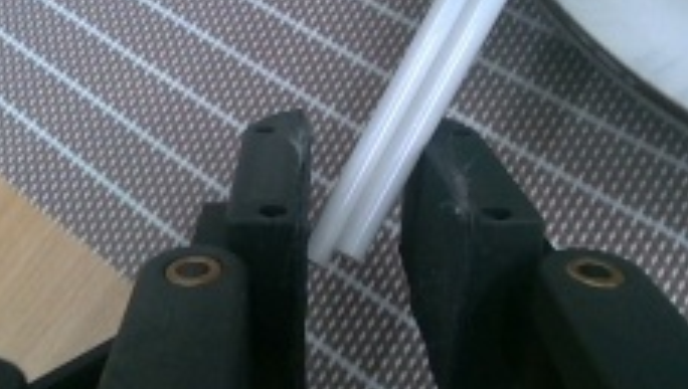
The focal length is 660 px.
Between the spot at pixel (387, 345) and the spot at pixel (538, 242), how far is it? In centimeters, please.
5 cm

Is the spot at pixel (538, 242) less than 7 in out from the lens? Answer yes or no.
yes

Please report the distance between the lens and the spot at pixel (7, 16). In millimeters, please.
149 mm

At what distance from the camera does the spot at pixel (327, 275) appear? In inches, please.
5 in

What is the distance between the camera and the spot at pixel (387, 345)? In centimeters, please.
12 cm

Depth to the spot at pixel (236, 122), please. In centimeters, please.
13 cm

